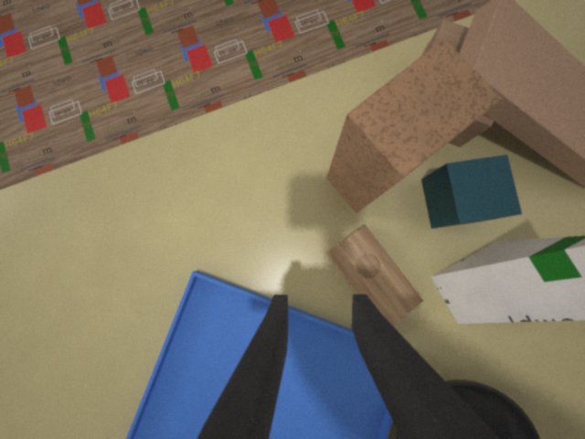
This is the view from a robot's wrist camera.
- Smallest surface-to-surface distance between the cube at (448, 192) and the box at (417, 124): 1.2 centimetres
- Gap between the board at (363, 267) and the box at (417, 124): 1.2 centimetres
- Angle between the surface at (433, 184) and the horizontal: 90°
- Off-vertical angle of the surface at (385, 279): 90°
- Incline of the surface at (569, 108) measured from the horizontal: 20°
